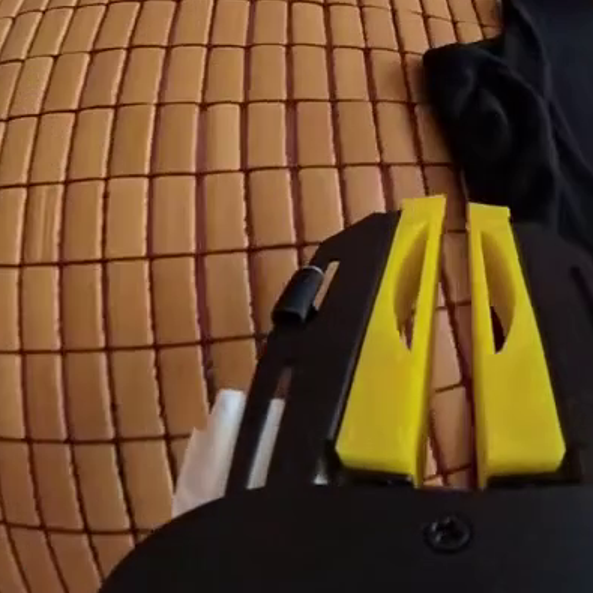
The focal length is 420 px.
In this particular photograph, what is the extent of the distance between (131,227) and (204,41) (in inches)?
4.46

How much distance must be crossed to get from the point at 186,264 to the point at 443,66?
0.17 meters

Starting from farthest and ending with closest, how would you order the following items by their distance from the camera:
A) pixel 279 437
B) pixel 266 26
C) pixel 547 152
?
pixel 266 26
pixel 547 152
pixel 279 437

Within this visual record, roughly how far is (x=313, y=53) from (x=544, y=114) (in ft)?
0.46

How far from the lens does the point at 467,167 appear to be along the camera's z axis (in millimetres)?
211

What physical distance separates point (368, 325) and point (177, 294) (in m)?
0.14

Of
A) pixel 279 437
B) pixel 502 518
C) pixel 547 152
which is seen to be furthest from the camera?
pixel 547 152

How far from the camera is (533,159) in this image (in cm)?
18.9

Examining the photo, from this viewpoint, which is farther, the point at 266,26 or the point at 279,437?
the point at 266,26

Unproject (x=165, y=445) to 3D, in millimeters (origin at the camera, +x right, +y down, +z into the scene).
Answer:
(-61, 66, 190)

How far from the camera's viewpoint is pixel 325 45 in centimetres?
22.7

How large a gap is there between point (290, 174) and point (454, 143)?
9.6cm

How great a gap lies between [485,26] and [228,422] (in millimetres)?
303

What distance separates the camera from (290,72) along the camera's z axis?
221 millimetres

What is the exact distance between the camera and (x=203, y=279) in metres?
0.20

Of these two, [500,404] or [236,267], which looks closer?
[500,404]

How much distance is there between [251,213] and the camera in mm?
208

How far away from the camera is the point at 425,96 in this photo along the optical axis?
224mm

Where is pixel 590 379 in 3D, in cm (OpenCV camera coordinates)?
(5.0, 1.7, 6.2)

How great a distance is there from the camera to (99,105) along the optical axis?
0.699ft

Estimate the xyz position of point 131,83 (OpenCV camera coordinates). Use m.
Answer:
(-0.099, -0.107, 0.215)

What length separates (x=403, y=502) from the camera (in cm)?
5.6

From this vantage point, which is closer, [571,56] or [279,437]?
[279,437]
